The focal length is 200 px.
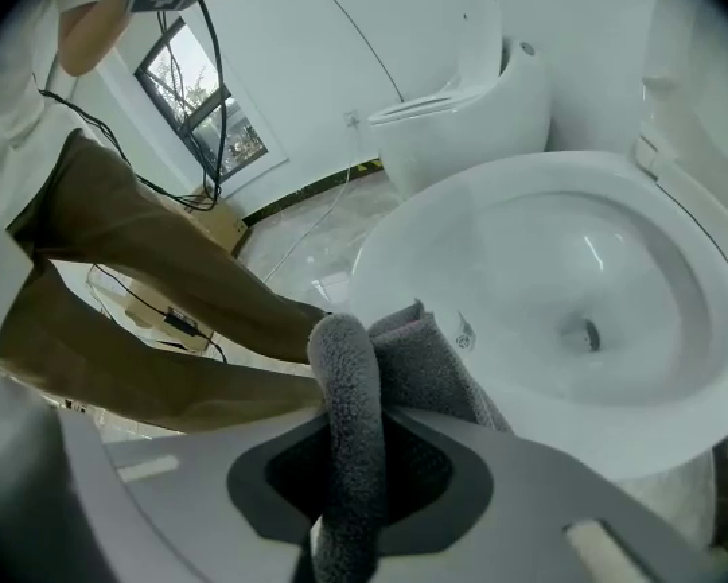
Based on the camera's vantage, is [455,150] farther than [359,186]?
No

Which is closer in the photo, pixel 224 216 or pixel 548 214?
pixel 548 214

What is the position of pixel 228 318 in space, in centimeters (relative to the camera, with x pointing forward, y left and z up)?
(35.3, 26.6, -4.9)

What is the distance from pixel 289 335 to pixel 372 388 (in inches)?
16.03

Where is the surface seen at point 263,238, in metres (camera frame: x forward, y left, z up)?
(1.358, 0.718, 0.382)

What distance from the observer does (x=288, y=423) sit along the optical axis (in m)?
0.072

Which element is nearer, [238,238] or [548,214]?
[548,214]

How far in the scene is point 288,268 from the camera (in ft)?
3.200

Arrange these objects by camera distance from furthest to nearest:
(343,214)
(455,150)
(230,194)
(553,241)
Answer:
(230,194), (343,214), (455,150), (553,241)

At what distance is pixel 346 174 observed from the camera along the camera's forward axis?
1361 mm

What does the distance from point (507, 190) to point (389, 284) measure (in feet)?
0.682

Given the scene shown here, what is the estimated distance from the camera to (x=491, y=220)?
9.13 inches

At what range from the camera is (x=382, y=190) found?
1.128 m

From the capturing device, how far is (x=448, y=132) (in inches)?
19.80

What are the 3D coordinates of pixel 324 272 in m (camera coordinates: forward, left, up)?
(0.845, 0.164, 0.080)

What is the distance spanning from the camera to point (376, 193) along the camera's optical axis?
1.137 metres

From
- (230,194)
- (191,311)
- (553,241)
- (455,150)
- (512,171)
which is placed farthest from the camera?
(230,194)

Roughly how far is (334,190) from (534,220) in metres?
1.408

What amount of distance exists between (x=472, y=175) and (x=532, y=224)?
0.369ft

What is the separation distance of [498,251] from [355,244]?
0.697 m

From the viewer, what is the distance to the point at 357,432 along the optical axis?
7.7 centimetres

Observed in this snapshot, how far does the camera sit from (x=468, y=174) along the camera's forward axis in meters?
0.215

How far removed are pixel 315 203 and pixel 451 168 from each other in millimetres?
1013
